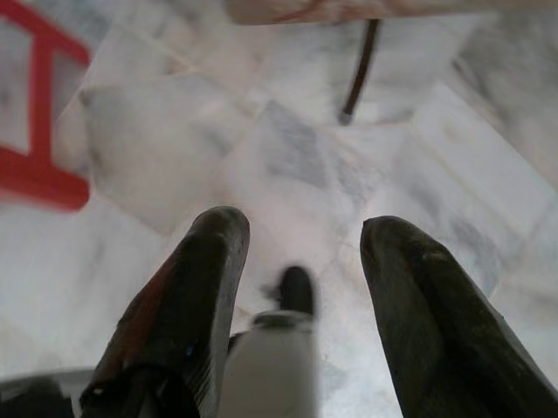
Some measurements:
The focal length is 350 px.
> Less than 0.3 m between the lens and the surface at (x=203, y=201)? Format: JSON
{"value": false}
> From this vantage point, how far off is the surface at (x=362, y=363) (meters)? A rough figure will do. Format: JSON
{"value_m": 0.64}
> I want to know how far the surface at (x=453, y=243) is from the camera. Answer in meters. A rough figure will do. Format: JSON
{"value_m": 0.66}
